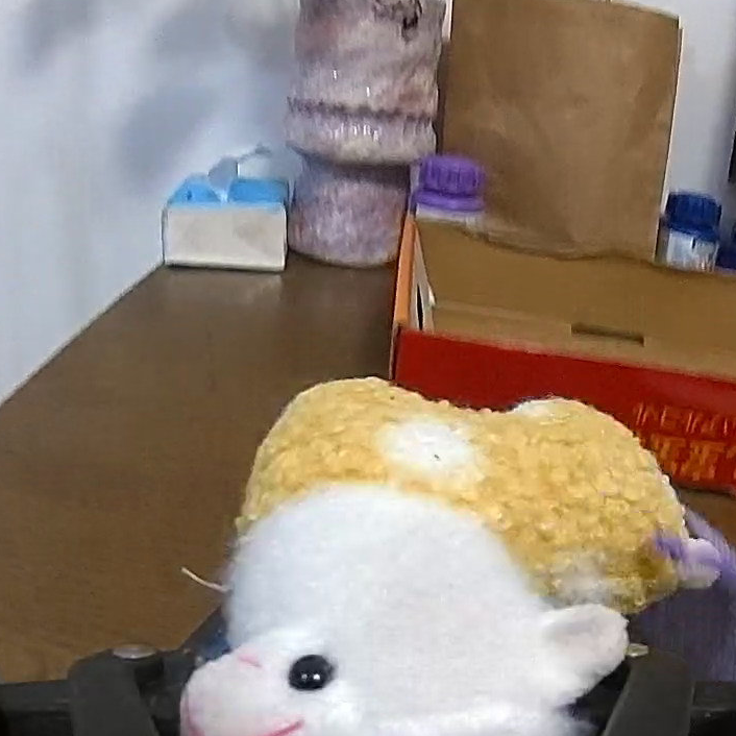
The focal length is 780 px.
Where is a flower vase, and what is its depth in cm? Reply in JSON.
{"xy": [368, 51], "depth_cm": 56.0}
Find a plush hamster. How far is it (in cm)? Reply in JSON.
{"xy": [397, 682], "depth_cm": 10.0}
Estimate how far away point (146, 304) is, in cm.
53.5
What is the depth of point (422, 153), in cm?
62.2
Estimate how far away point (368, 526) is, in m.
0.123
